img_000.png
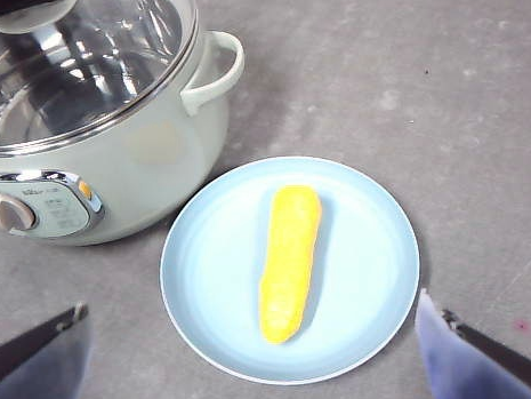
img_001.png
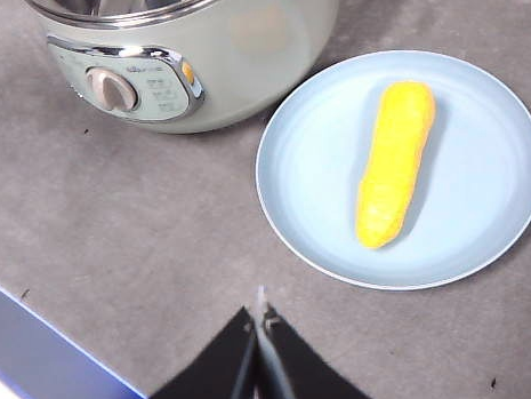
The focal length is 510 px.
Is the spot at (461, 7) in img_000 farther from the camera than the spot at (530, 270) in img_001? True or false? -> True.
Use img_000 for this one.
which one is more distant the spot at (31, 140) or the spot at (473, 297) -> The spot at (31, 140).
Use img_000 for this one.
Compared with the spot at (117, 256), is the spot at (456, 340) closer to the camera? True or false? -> True.
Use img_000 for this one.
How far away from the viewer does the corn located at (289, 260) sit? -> 15.0 inches.
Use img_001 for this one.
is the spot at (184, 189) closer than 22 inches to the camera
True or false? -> True.
